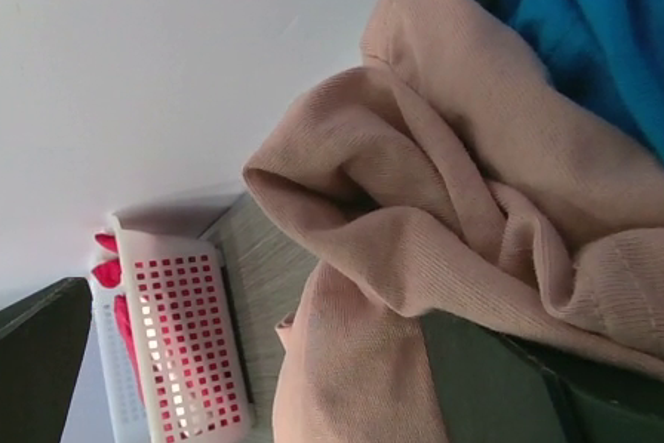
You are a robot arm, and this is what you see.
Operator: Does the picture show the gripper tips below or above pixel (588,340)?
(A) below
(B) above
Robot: (B) above
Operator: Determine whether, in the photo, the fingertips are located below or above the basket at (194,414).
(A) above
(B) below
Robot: (A) above
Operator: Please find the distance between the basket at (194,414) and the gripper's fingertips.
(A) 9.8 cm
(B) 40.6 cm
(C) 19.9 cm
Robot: (B) 40.6 cm
